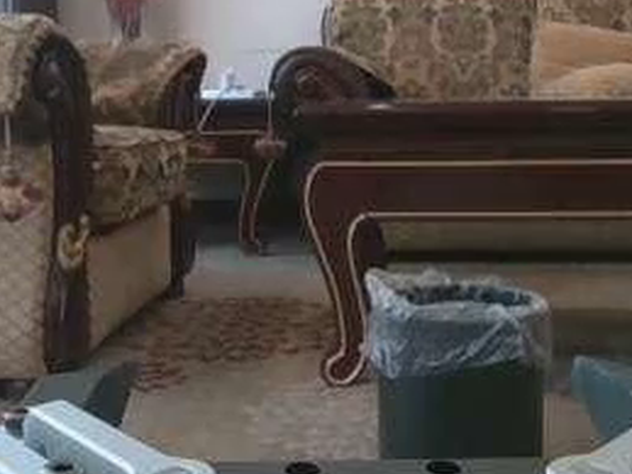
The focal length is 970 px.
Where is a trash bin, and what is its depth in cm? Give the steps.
Location: (457, 345)
Edge pixels: (372, 365), (547, 365)
Size in the image = 547 - 372 = 175 px
Physical size ≈ 21.9 cm
Distance = focal length · physical size / size in the image = 970 · 21.9 / 175 = 121.4 cm
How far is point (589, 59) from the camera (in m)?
3.365
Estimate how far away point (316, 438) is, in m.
1.514
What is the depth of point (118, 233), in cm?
203.4
